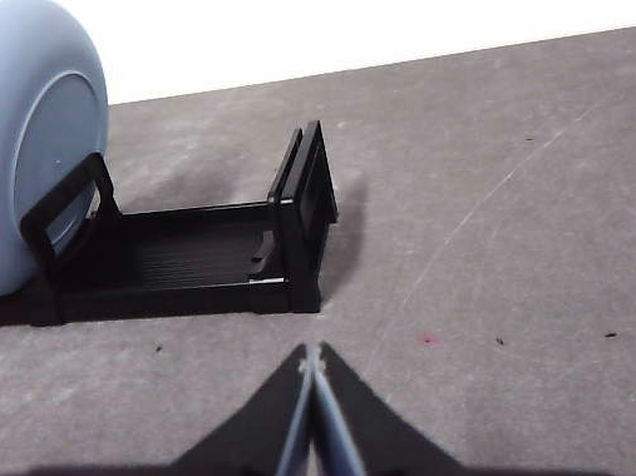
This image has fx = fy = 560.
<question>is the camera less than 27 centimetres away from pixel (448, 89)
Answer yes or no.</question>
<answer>No.</answer>
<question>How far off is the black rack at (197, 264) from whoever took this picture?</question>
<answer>Approximately 40.2 centimetres.</answer>
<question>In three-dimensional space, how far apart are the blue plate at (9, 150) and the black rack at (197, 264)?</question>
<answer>Approximately 14.1 centimetres.</answer>
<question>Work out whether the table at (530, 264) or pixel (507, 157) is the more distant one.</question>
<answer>Pixel (507, 157).</answer>
